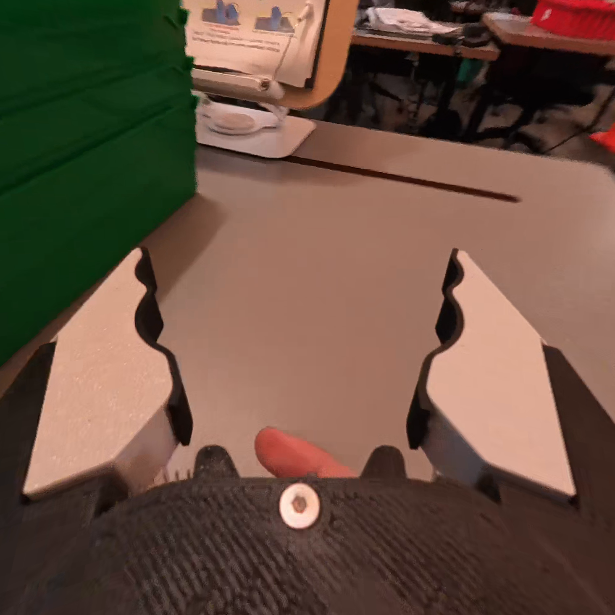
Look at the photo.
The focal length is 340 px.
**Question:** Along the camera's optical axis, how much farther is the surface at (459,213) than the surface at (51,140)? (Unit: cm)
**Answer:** About 20.2 centimeters.

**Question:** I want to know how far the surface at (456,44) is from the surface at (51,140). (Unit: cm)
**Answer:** About 156.7 centimeters.

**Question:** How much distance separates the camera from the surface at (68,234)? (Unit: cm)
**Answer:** About 22.4 centimeters.

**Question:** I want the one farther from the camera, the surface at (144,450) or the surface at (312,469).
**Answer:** The surface at (312,469).

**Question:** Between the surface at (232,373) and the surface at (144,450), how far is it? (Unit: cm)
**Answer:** About 16.6 centimeters.

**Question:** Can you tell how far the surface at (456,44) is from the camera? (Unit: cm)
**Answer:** About 121.8 centimeters.

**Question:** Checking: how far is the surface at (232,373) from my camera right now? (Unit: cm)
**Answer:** About 23.1 centimeters.

